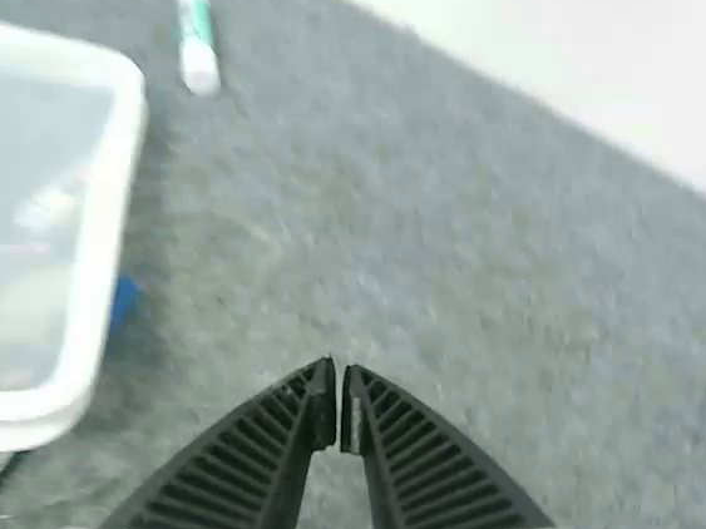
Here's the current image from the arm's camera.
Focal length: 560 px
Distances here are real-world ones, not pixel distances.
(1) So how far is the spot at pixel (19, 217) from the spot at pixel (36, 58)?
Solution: roughly 10.6 cm
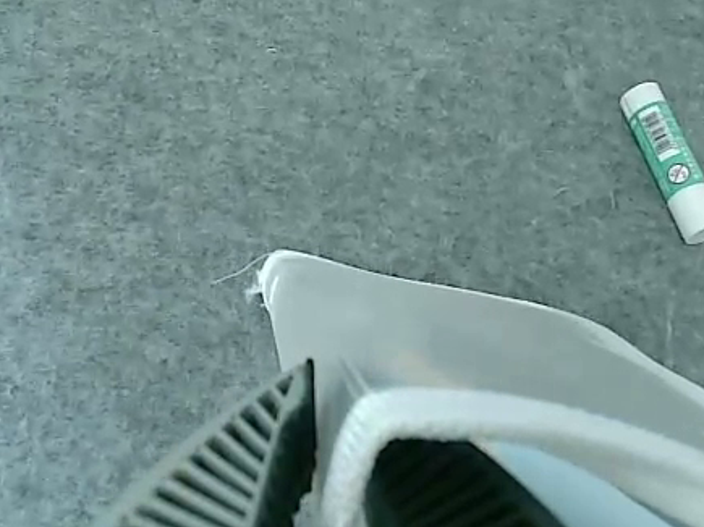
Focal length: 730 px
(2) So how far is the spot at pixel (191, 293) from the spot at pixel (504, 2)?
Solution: roughly 26.4 cm
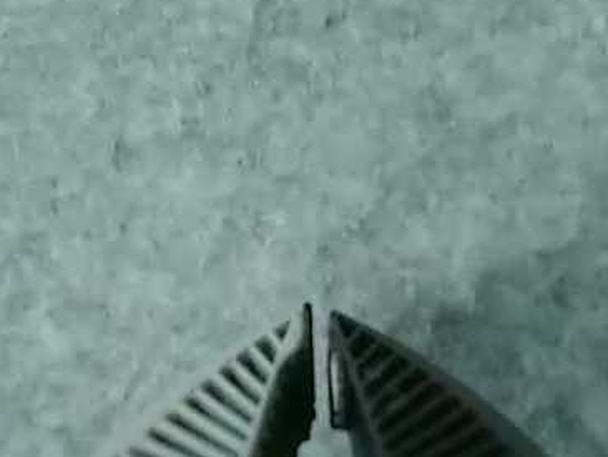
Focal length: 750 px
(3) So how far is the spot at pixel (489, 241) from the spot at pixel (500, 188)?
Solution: roughly 1.8 cm
